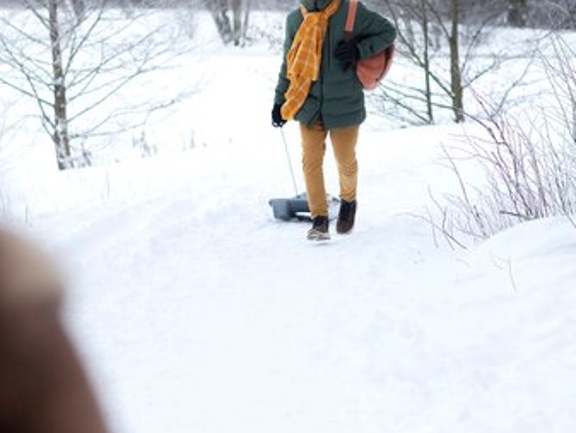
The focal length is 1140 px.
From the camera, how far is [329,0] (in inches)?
303

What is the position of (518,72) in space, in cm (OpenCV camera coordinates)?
(393, -245, 1937)

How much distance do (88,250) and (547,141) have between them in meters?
3.21

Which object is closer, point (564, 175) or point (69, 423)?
point (69, 423)

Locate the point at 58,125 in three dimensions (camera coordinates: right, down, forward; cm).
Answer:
(-322, -128, 1623)

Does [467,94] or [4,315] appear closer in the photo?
[4,315]

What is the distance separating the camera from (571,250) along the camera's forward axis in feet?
19.5

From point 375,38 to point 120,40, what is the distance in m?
10.3

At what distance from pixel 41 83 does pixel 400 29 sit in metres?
6.27

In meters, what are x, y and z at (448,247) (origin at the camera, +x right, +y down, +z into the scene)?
(1.03, 0.20, 7.30)

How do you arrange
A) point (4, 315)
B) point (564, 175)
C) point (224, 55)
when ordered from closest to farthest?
point (4, 315) → point (564, 175) → point (224, 55)

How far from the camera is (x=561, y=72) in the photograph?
6628 mm

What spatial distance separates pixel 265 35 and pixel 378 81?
2112 cm

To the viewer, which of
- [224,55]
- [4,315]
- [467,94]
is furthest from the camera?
[224,55]

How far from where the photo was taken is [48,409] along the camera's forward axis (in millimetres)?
1174

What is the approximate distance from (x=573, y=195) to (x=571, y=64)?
820 mm

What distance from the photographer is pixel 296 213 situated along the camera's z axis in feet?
28.5

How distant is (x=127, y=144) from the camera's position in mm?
18318

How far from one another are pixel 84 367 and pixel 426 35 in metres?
17.3

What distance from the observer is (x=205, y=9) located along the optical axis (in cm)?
2804

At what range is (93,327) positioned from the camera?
6210 millimetres

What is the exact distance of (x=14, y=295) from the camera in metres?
1.17
